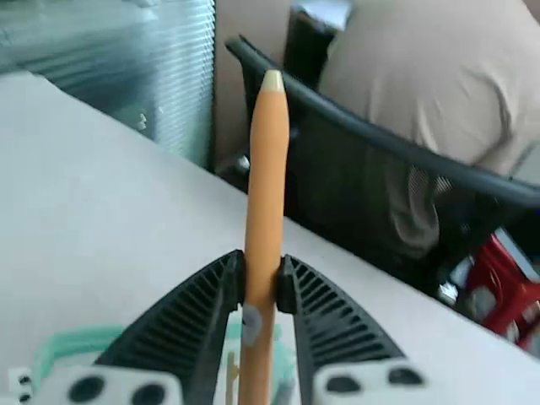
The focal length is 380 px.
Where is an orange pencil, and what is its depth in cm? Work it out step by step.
Position in the image: (268, 143)
Edges: (245, 236), (282, 238)
Span in pixels = √((282 - 245)² + (238 - 236)²) = 37 px
Real span ≈ 1.3 cm
Distance from the camera = focal length · real span / span in pixels = 380 · 1.3 / 37 = 13.4 cm
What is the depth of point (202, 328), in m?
0.093
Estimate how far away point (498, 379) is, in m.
0.470
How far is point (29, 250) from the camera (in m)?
0.442
